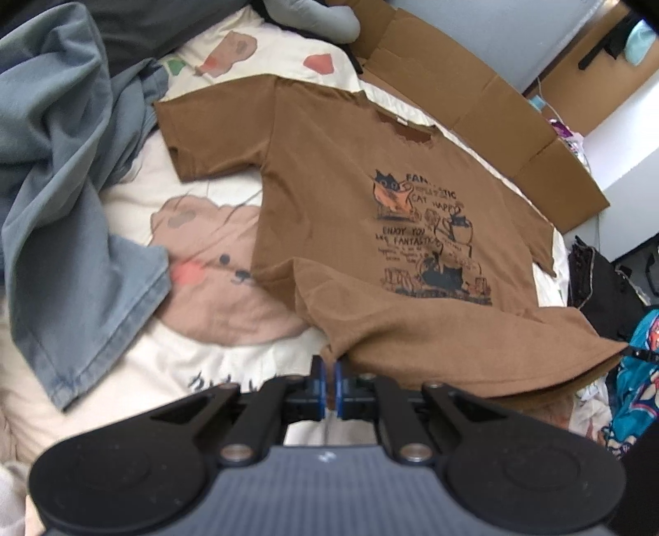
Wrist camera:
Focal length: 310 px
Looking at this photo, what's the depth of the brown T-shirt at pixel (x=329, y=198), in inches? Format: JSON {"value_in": 14.6}
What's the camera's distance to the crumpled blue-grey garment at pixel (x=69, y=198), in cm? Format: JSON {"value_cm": 19.2}
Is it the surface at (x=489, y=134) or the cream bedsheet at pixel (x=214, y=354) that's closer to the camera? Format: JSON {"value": "cream bedsheet at pixel (x=214, y=354)"}
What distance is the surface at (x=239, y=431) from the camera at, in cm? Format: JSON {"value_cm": 6.5}
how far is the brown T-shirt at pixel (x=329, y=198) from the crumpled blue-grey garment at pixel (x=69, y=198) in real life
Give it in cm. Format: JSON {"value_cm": 29.4}
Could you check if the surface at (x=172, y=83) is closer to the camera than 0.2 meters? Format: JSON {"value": false}
